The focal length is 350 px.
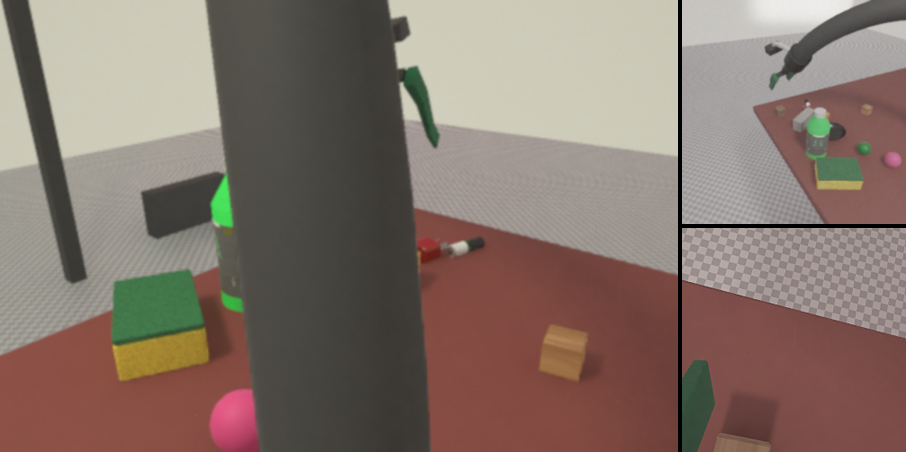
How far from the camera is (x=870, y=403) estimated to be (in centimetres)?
24.1

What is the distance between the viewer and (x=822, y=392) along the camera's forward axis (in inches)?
9.39

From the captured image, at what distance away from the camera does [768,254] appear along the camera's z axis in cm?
118.3

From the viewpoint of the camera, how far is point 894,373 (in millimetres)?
248
